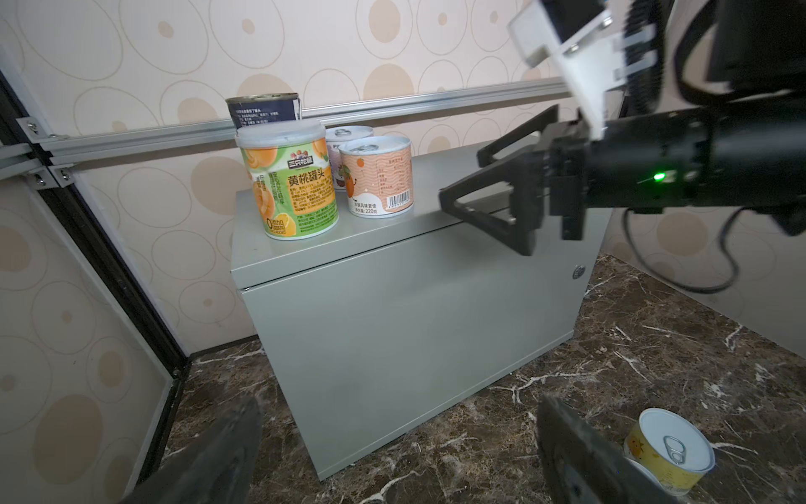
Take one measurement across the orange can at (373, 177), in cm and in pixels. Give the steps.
True size ≈ 7.0 cm
Edge pixels: (343, 179), (412, 175)
Size in the image = √((412 - 343)² + (179 - 175)²) = 69 px
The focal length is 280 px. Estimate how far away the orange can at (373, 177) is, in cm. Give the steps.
Depth = focal length × true size / size in the image = 280 × 7.0 / 69 = 28.4 cm
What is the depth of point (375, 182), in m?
0.274
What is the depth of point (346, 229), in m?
0.276
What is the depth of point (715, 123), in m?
0.155
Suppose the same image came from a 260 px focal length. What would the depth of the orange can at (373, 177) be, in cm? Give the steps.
Depth = focal length × true size / size in the image = 260 × 7.0 / 69 = 26.4 cm
